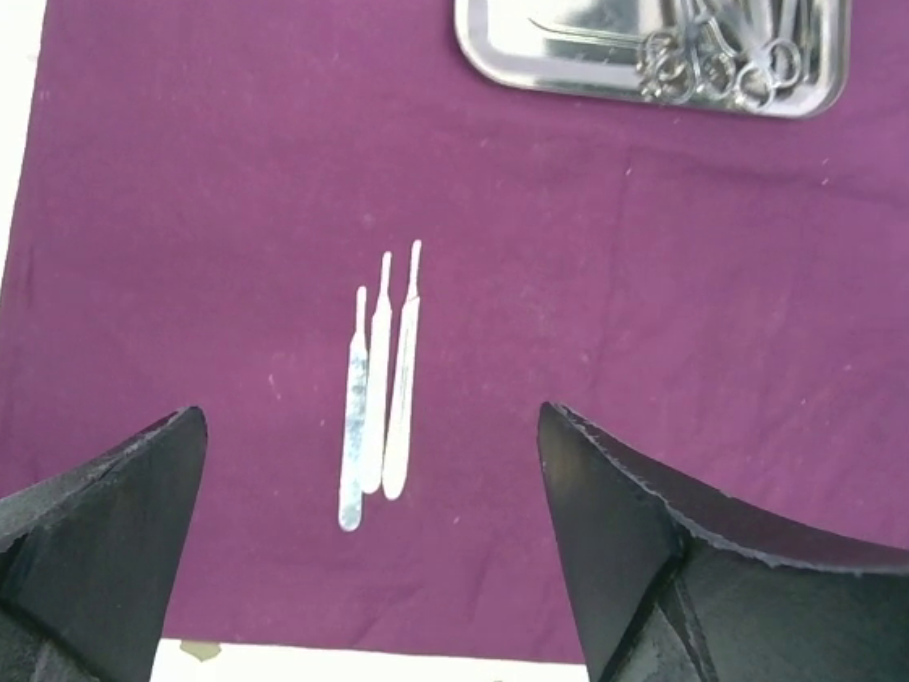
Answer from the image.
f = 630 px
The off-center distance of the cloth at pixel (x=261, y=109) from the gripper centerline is 6.4 cm left.
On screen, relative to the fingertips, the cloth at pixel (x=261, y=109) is higher.
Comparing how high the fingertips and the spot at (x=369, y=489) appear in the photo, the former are higher.
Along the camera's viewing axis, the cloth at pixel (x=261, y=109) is 31.8 cm out.
